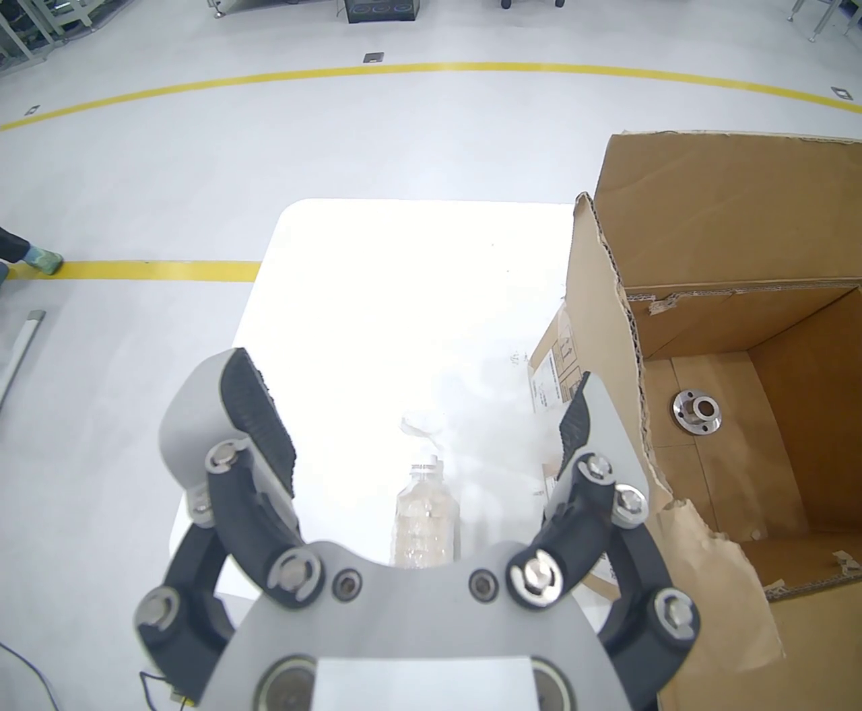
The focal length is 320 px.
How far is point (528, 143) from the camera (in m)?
1.480
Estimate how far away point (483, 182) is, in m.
1.395
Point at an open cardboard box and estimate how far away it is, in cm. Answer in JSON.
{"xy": [727, 209], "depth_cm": 21.8}
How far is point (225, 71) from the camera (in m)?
1.894
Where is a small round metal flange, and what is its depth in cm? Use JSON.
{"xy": [696, 411], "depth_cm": 36.3}
